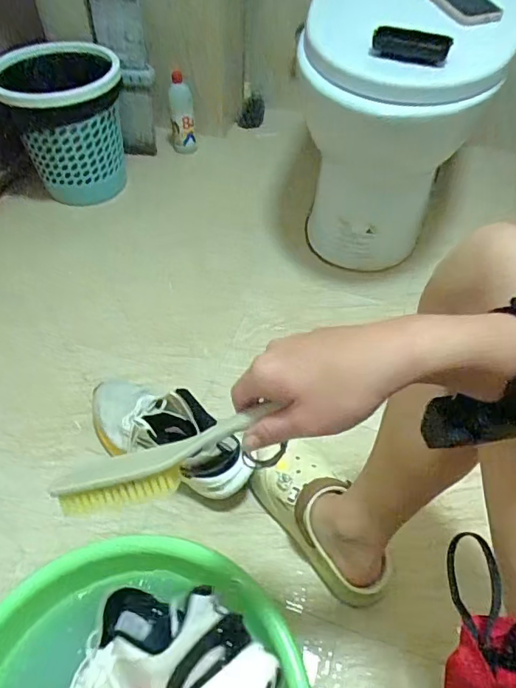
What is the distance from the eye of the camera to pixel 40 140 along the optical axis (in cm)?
101.0

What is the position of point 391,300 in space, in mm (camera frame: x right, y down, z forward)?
(272, -88, 1008)

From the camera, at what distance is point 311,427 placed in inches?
11.54

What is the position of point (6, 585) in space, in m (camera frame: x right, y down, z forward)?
(-0.337, 0.323, 0.661)

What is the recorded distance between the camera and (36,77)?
1.08m

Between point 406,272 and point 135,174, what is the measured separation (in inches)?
29.84

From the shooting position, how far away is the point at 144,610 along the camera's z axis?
49.3 cm

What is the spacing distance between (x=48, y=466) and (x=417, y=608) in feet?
1.84

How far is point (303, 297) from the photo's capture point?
3.302ft

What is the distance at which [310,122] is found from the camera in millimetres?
817

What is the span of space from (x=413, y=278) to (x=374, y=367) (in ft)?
2.56

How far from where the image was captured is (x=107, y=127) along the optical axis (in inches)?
40.55

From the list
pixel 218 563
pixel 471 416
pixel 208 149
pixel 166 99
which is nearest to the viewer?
pixel 471 416

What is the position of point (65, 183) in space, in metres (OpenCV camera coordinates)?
(-0.426, -0.357, 1.095)

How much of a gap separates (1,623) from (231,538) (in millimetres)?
293

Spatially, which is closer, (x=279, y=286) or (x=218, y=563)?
(x=218, y=563)

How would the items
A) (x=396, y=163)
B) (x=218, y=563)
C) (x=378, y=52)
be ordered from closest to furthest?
1. (x=218, y=563)
2. (x=378, y=52)
3. (x=396, y=163)

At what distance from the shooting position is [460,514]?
714mm

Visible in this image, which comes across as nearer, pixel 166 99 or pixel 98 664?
pixel 98 664

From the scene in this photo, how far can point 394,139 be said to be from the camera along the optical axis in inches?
29.72

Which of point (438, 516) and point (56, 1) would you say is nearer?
point (438, 516)

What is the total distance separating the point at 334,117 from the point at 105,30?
0.67 m

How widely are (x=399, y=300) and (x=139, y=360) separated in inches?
20.79
